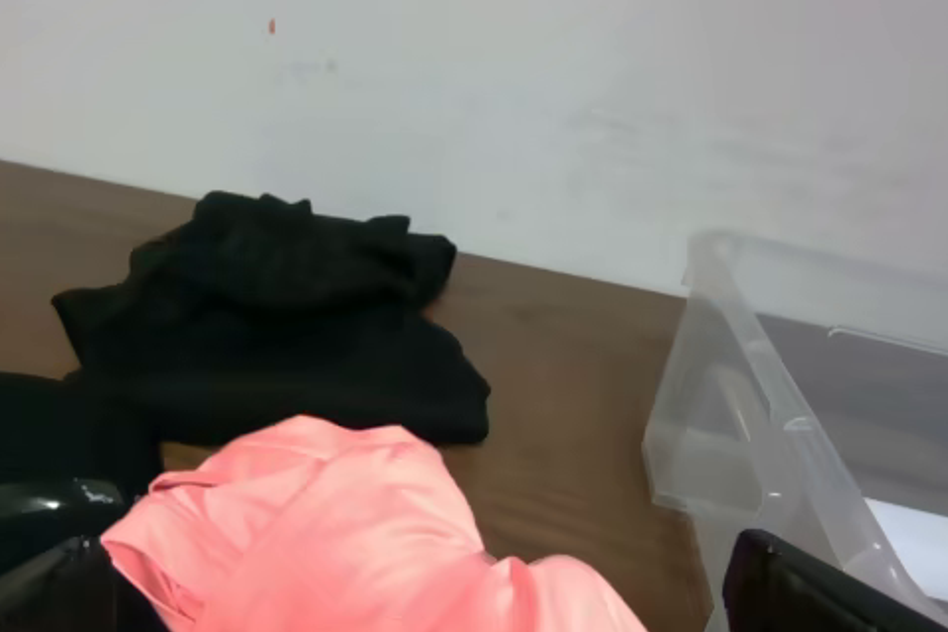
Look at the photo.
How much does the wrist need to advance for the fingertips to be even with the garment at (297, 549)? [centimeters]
11.1 centimeters more.
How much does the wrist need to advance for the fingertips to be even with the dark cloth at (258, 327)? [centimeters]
26.1 centimeters more.
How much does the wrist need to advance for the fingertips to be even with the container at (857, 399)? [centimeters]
26.7 centimeters more.
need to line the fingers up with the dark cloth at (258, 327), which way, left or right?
Left.
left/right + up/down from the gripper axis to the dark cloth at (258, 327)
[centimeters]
Go 8.4 centimeters to the left and 8.3 centimeters down.
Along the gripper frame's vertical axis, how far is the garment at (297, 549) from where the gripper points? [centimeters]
In the tool frame, the vertical correction needed to align with the garment at (297, 549) is 10.5 centimeters down.
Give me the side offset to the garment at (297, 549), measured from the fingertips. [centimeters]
Around 4.0 centimeters to the left.
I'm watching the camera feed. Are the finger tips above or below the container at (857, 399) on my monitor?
In the image, the finger tips are below the container at (857, 399).
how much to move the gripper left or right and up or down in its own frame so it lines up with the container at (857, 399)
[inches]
To line the gripper up with the container at (857, 399) in its own frame, it should move 11.0 inches to the right and 5.3 inches down.
